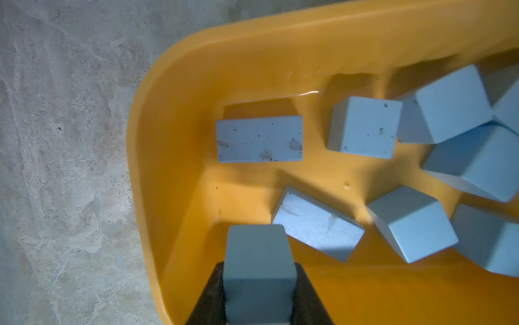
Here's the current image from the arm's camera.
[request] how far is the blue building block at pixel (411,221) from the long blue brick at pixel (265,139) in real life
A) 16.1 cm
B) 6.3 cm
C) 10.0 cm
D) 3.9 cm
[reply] C) 10.0 cm
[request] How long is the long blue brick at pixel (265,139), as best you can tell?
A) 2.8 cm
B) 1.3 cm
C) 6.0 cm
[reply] C) 6.0 cm
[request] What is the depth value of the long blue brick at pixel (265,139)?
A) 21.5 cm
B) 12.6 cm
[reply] B) 12.6 cm
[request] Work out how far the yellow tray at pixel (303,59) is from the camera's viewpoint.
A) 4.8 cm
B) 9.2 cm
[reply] B) 9.2 cm
